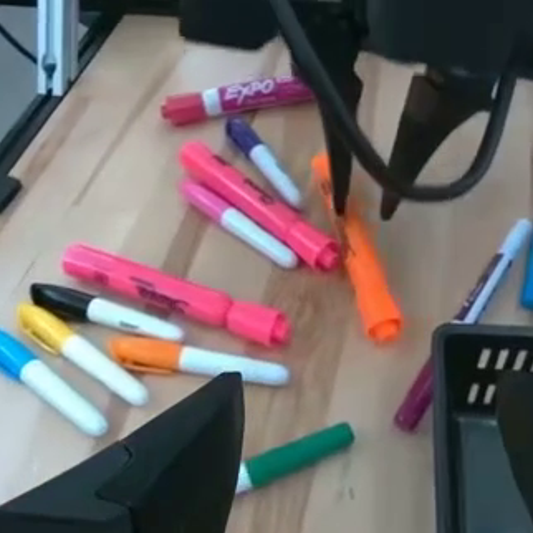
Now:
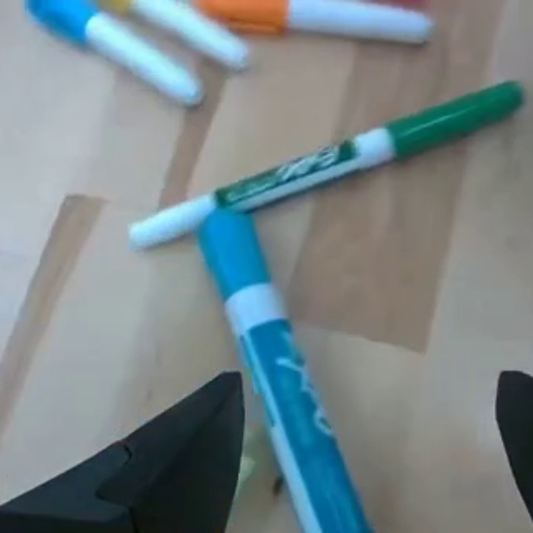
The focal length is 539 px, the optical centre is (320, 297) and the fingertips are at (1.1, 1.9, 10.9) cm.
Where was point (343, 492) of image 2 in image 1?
out of view
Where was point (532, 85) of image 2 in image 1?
[361, 424]
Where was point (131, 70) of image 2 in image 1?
[53, 406]
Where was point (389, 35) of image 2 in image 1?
[257, 379]
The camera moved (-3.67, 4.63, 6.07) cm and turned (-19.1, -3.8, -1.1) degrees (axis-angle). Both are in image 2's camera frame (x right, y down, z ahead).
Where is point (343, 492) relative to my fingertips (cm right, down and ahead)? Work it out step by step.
Match in image 1: out of view, so can't triangulate
Depth ~ 14.2 cm
Right of the camera = (x - centre x) * depth / focal length = (343 - 320) * 14.2 / 539 = 0.6 cm
Down from the camera = (y - centre y) * depth / focal length = (492 - 297) * 14.2 / 539 = 5.1 cm
From the fingertips = (right, down, depth) - fingertips = (0.6, 5.1, 14.2) - (1.1, 1.9, 10.9) = (-0.5, 3.2, 3.3) cm
Between the fingers? no
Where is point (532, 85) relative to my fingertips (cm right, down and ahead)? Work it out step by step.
Match in image 1: (361, 424)
Lens distortion: small
With the camera's turn undone = (361, 424) rotated by (19.1, 3.8, 1.1) degrees = (396, 243)
Parallax in y = 243 - 85 = 158 px
Pixels from centre = 243 - 297 = -54 px
Depth = (focal length * move down - pixels from centre * move ahead) / parallax = (539 * 4.63 - (-54) * 6.07) / 158 = (2495.57 - (-327.78)) / 158 = 2823.35 / 158 = 17.9 cm
Right of the camera = (x - centre x) * depth / focal length = (532 - 320) * 17.9 / 539 = 7.0 cm
Down from the camera = (y - centre y) * depth / focal length = (85 - 297) * 17.9 / 539 = -7.0 cm
From the fingertips = (right, down, depth) - fingertips = (7.0, -7.0, 17.9) - (1.1, 1.9, 10.9) = (5.9, -8.9, 7.0) cm
Between the fingers? no
